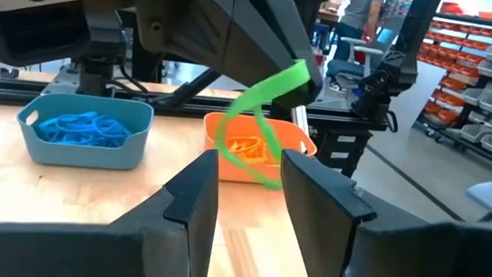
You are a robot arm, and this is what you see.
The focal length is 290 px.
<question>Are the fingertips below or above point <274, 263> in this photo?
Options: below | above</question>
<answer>above</answer>
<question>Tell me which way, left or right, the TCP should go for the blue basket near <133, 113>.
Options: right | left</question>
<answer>left</answer>
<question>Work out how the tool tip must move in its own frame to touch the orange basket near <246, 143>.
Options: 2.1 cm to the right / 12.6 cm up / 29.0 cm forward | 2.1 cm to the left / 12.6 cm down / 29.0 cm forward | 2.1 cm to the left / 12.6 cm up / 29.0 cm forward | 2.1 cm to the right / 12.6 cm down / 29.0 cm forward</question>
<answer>2.1 cm to the right / 12.6 cm down / 29.0 cm forward</answer>
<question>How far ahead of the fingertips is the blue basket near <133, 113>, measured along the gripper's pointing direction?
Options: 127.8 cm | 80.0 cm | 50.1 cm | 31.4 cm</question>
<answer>31.4 cm</answer>
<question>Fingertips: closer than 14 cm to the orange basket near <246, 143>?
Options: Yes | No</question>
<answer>No</answer>
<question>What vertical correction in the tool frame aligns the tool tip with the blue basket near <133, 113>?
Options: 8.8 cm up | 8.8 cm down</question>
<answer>8.8 cm down</answer>
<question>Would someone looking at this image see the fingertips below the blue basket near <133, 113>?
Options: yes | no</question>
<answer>yes</answer>
